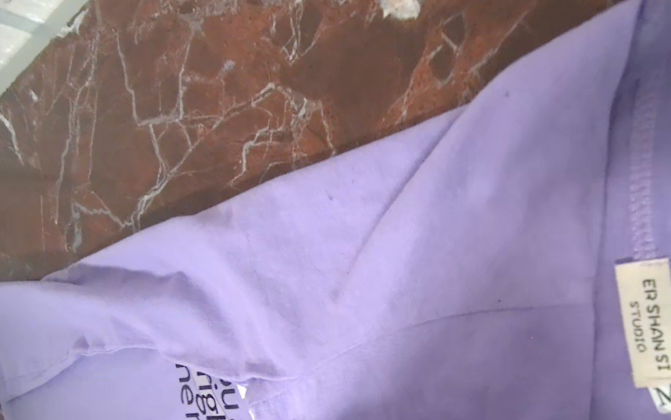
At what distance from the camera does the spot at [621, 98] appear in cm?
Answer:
About 13.7 centimetres.
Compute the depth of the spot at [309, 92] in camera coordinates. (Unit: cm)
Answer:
About 22.5 centimetres.
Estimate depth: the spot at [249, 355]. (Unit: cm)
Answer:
About 25.4 centimetres.
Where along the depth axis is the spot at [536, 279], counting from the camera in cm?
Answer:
About 15.5 centimetres.
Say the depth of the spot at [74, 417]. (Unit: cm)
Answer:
About 39.6 centimetres.
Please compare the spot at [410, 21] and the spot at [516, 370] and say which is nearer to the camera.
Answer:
The spot at [516, 370].
